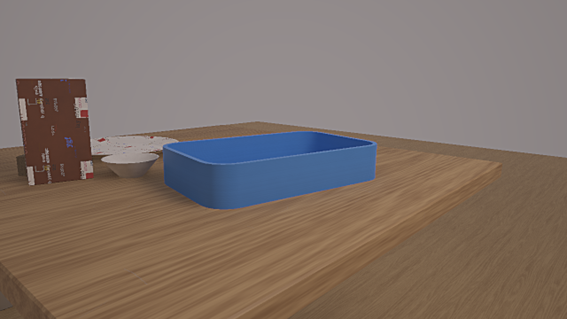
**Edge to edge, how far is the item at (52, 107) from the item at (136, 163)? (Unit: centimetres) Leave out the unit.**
1.3

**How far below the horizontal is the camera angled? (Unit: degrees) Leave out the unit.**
12

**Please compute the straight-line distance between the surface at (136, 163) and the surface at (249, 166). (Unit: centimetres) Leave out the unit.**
20.9

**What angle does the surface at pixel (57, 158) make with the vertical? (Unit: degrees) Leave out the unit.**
0

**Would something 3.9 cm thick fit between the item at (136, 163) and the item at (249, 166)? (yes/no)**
No.

